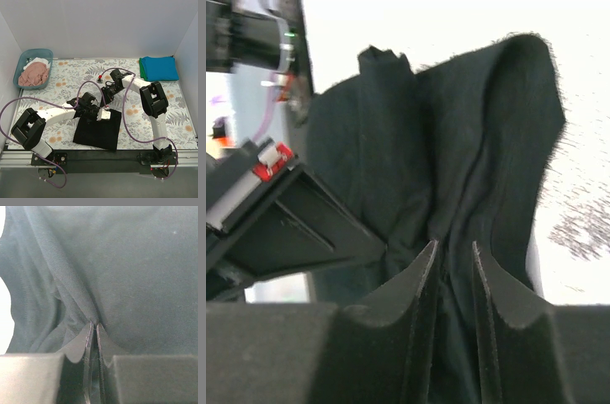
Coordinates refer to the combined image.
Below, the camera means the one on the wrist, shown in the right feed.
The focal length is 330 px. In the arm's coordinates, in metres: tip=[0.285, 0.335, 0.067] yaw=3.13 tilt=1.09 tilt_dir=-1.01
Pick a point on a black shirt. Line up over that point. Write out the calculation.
Black shirt: at (475, 134)
Going straight down, the gripper lands at: (514, 239)
Offset right in the picture ≈ -0.023 m
Offset up in the picture ≈ 0.058 m
Picture right, in the arm's axes = (cos(yaw), sin(yaw)) = (cos(3.13), sin(3.13)) = (-1.000, 0.012)
Picture up, in the arm's axes = (-sin(yaw), cos(yaw)) = (-0.012, -1.000)
Move = offset right * picture right + offset up * picture up = -0.023 * (-1.000, 0.012) + 0.058 * (-0.012, -1.000) = (0.022, -0.058) m
Target = tip + move = (0.285, 0.335) + (0.022, -0.058) = (0.307, 0.277) m
Length of the move = sqrt(0.022^2 + (-0.058)^2) = 0.062 m
Lined up before the move (within 0.02 m)? 0.062 >= 0.02, so no
